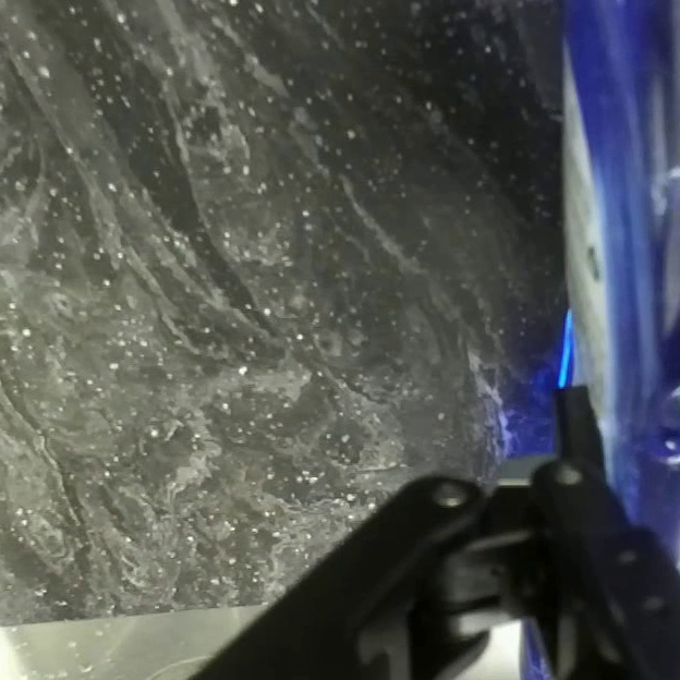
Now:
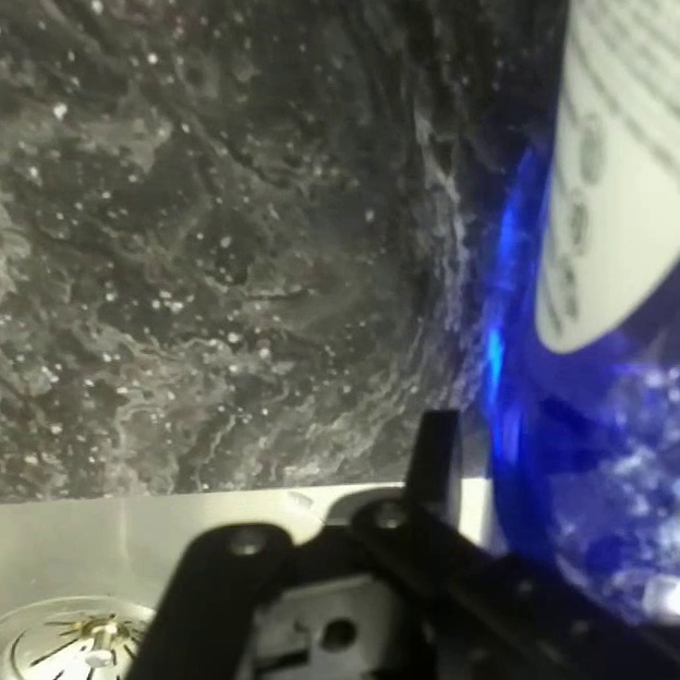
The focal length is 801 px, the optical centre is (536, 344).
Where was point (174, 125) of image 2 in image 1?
[313, 373]
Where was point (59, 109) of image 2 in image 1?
[242, 369]
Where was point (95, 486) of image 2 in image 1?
[256, 597]
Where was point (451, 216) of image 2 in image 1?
[497, 412]
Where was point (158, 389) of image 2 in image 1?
[300, 532]
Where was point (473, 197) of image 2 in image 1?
[511, 400]
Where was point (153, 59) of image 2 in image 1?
[300, 337]
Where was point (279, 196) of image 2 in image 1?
[380, 409]
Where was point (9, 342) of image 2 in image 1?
[205, 507]
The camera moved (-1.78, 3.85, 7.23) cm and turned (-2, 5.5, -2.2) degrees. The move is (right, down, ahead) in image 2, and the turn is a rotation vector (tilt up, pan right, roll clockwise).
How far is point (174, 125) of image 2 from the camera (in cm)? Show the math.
Match in image 1: (313, 373)
Lens distortion: small
Without the rotation = (313, 373) rotated by (2, -5.5, 2.2) degrees = (227, 335)
Parallax in y = 335 − 125 = 210 px
Pixels from centre = 335 − 344 = -9 px
Depth = (focal length × move down − pixels from centre × move ahead) / parallax = (801 × 3.85 − (-9) × 7.23) / 210 = (3083.85 − (-65.07)) / 210 = 3148.92 / 210 = 15.0 cm
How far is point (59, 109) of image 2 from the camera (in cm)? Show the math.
Match in image 1: (242, 369)
Lens distortion: small
Without the rotation = (242, 369) rotated by (2, -5.5, 2.2) degrees = (151, 328)
Parallax in y = 328 − 109 = 219 px
Pixels from centre = 328 − 344 = -16 px
Depth = (focal length × move down − pixels from centre × move ahead) / parallax = (801 × 3.85 − (-16) × 7.23) / 219 = (3083.85 − (-115.68)) / 219 = 3199.53 / 219 = 14.6 cm
